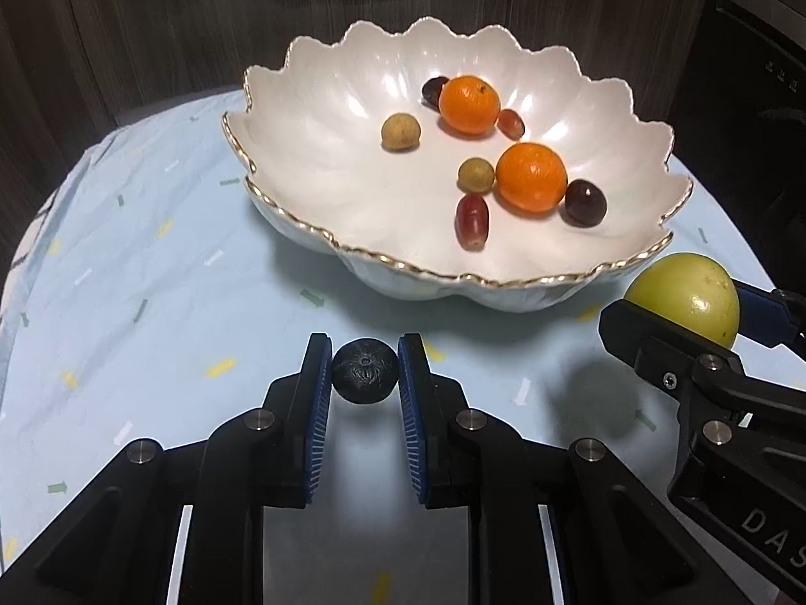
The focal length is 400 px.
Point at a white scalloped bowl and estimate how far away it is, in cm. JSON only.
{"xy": [324, 182], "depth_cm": 25.1}
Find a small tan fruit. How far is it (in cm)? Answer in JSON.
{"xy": [402, 132], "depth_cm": 26.3}
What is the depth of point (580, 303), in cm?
19.3
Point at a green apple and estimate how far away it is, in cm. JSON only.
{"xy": [687, 289], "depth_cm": 9.1}
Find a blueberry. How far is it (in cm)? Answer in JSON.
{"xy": [363, 370], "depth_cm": 11.4}
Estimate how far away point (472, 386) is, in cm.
16.9
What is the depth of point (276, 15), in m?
0.427
